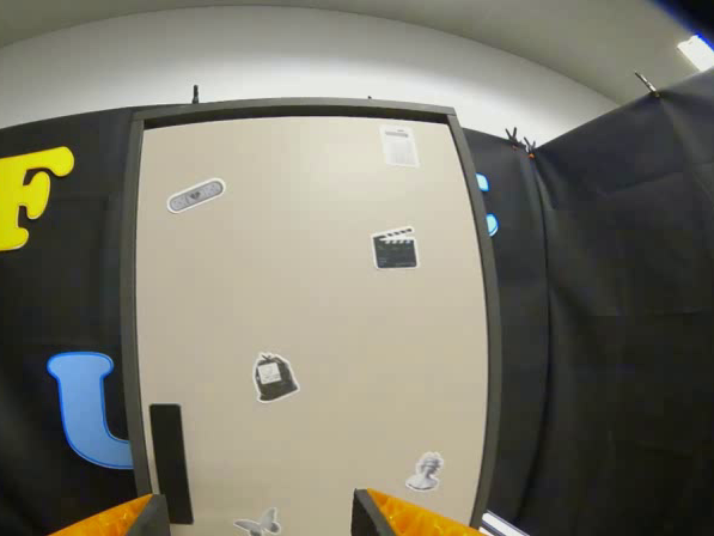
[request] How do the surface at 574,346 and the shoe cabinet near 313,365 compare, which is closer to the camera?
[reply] shoe cabinet near 313,365
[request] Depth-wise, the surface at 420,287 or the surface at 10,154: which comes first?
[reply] surface at 420,287
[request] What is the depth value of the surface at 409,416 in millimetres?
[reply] 365
